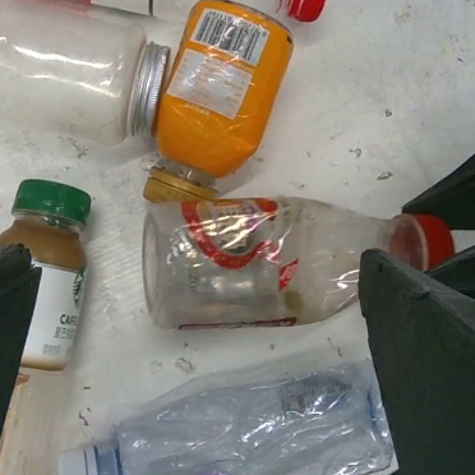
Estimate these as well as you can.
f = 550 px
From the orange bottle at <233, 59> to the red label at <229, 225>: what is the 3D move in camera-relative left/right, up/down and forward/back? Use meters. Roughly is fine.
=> left 0.00, down 0.08, back 0.05
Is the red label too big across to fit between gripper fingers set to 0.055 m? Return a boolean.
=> false
